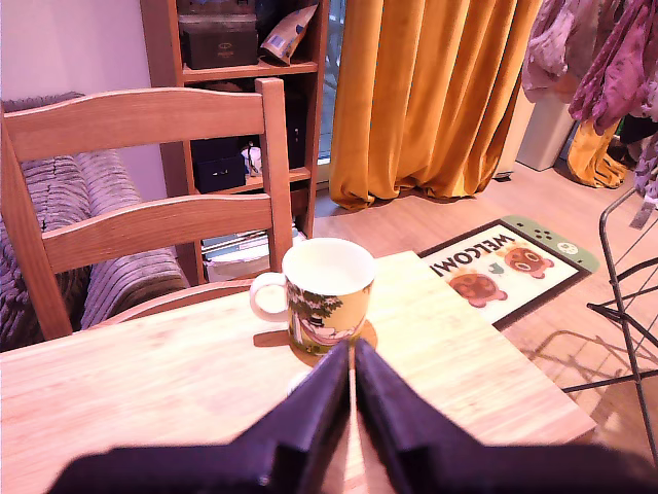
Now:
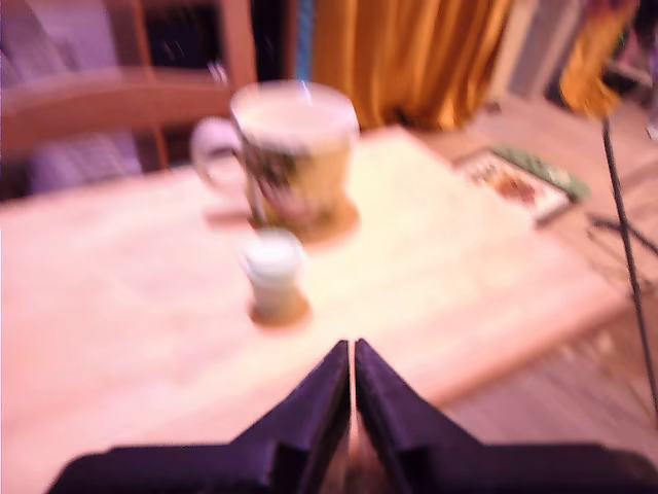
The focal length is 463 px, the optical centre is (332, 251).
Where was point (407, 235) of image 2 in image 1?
[417, 356]
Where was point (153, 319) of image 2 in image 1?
[216, 433]
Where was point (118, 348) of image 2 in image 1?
hidden
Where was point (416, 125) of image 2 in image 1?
[430, 193]
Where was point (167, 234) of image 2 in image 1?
[223, 352]
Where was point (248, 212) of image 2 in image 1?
[287, 332]
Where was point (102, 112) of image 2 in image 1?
[164, 228]
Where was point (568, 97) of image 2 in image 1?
[575, 169]
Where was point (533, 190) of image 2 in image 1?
[541, 261]
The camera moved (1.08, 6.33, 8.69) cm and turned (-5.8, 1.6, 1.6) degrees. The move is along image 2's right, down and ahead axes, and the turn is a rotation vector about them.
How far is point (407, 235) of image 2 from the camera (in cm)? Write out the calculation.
Same point in image 1: (417, 356)
Lens distortion: small
Corrected for the turn = (417, 356) rotated by (5.8, -1.6, -1.6) degrees = (405, 305)
Shift in y = 305 − 235 = 70 px
Pixels from centre = 305 − 251 = 54 px
Depth = (focal length × move down − pixels from centre × move ahead) ÷ shift = (463 × 6.33 − 54 × 8.69) ÷ 70 = (2930.79 − 469.26) ÷ 70 = 2461.53 ÷ 70 = 35.2 cm
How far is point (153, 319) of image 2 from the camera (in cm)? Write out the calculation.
Same point in image 1: (216, 433)
Lens distortion: small
Corrected for the turn = (216, 433) rotated by (5.8, -1.6, -1.6) degrees = (211, 385)
Shift in y = 385 − 319 = 66 px
Pixels from centre = 385 − 251 = 134 px
Depth = (focal length × move down − pixels from centre × move ahead) ÷ shift = (463 × 6.33 − 134 × 8.69) ÷ 66 = (2930.79 − 1164.46) ÷ 66 = 1766.33 ÷ 66 = 26.8 cm
